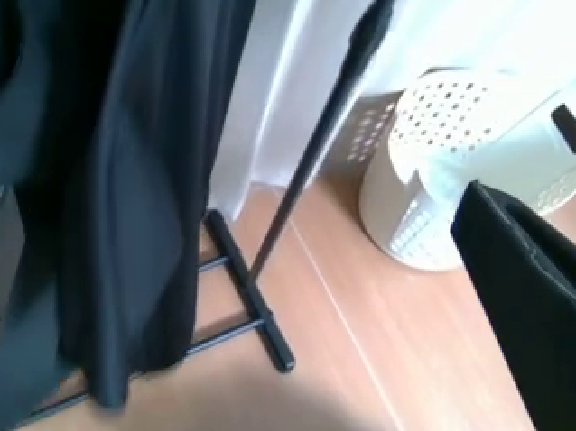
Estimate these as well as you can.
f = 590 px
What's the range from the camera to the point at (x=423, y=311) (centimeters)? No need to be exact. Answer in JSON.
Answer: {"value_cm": 145}
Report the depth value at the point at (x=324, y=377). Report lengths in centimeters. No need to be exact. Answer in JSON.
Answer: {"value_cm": 131}
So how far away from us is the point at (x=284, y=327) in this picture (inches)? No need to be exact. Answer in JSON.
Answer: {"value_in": 53}
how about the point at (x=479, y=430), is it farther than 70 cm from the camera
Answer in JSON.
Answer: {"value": true}
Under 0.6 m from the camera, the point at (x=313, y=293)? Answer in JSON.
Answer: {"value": false}
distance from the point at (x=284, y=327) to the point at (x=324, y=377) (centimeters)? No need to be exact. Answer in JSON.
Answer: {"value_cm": 14}
